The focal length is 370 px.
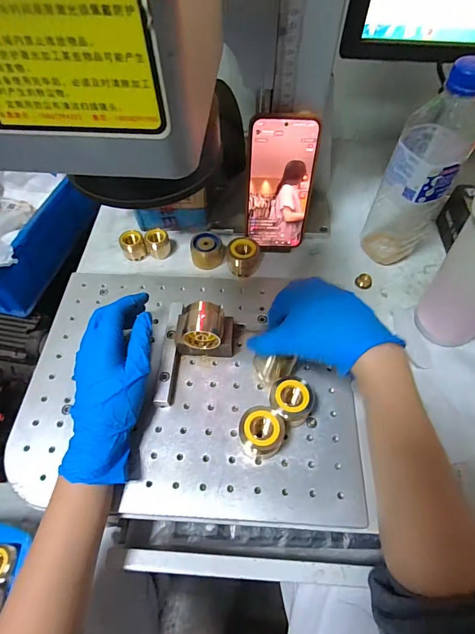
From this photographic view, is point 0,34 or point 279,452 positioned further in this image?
point 279,452

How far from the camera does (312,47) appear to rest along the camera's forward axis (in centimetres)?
34.2

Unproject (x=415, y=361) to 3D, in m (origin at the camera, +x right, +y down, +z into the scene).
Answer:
(0.194, 0.048, 0.399)

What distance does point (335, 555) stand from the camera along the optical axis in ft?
1.200

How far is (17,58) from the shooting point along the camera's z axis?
10.7 centimetres

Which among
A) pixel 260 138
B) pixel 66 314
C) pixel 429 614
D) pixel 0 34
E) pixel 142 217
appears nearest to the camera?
pixel 0 34

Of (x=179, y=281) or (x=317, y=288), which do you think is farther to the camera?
(x=179, y=281)

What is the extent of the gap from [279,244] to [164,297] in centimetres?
16.8

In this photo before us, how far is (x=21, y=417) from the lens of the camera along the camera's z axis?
37.2cm

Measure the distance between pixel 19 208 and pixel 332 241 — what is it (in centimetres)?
74.6

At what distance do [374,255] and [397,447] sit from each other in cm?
29.4

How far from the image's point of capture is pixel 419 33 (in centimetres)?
35.1

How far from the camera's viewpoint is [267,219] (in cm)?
46.5

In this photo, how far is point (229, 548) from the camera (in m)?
0.369

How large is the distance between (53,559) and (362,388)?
0.877 ft

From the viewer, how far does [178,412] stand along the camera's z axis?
374 millimetres

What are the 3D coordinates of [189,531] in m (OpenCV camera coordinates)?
(-0.049, 0.218, 0.372)

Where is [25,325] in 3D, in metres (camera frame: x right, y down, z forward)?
(-0.411, 0.017, 0.709)

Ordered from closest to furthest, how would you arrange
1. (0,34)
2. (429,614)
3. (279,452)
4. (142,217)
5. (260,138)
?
(0,34)
(429,614)
(279,452)
(260,138)
(142,217)

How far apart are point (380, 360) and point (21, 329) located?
26.72 inches

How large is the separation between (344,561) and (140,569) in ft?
0.650

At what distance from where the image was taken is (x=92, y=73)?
10.9 centimetres

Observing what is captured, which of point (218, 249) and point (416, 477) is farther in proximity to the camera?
point (218, 249)
